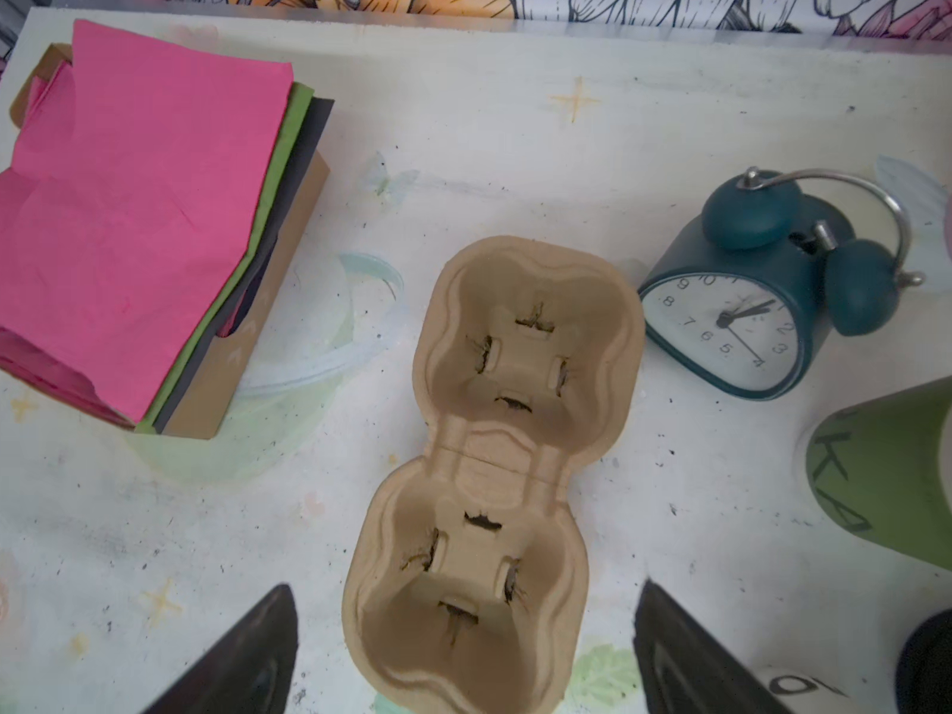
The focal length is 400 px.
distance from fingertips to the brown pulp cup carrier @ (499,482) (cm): 9.1
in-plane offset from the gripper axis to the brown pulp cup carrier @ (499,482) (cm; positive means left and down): -1.7, 3.5
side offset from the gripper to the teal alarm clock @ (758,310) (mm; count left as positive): -137
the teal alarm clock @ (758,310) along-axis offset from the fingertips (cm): 11.4
